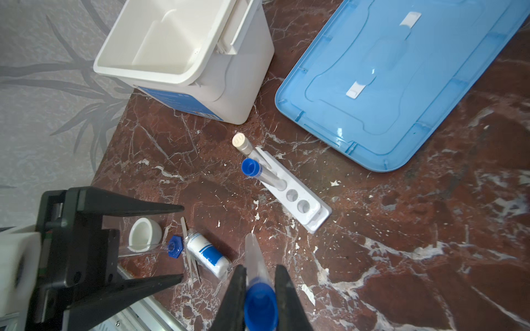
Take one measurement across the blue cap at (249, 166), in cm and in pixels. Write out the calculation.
Real span ≈ 1.9 cm
Endpoints: (242, 163), (260, 172)
Apparent span = √((260 − 242)² + (172 − 163)²) = 20 px
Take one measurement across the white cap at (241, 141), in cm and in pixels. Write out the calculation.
Real span ≈ 2.4 cm
Endpoints: (234, 135), (251, 151)
Apparent span = √((251 − 234)² + (151 − 135)²) = 23 px
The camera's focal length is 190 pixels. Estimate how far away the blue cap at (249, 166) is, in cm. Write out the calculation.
Distance = focal length × real span ÷ apparent span = 190 × 1.9 ÷ 20 = 18.1 cm
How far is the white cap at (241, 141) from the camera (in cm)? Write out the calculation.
Distance = focal length × real span ÷ apparent span = 190 × 2.4 ÷ 23 = 19.8 cm
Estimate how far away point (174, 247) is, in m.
0.38
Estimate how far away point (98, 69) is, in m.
0.38
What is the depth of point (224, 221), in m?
0.36
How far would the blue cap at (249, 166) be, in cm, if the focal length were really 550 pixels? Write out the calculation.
Distance = focal length × real span ÷ apparent span = 550 × 1.9 ÷ 20 = 52.2 cm
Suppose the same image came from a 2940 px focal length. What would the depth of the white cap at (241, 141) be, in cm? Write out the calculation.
Distance = focal length × real span ÷ apparent span = 2940 × 2.4 ÷ 23 = 306.8 cm
